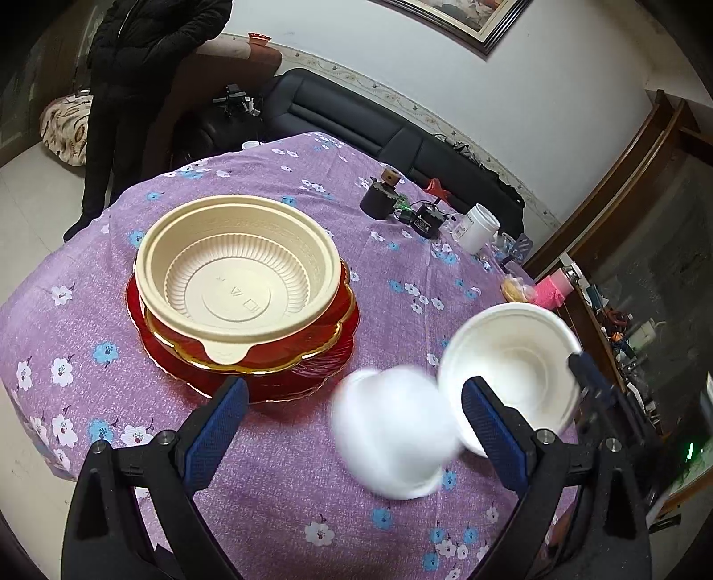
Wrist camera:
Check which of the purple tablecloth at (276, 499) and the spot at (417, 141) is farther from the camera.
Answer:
the spot at (417, 141)
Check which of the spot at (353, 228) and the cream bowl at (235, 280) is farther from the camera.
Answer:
the spot at (353, 228)
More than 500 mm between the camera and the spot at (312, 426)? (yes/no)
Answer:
no
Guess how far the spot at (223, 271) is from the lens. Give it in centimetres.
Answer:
20.9 cm
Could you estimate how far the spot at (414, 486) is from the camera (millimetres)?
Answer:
190 mm
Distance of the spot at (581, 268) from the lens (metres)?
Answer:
1.266 m
